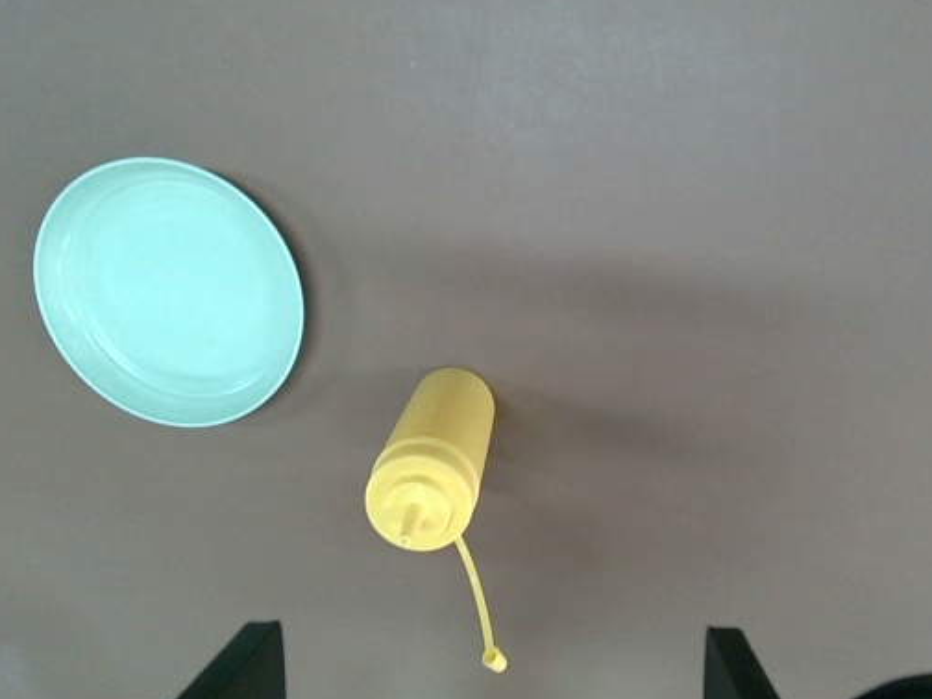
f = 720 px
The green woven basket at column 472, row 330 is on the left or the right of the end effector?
no green woven basket in this image

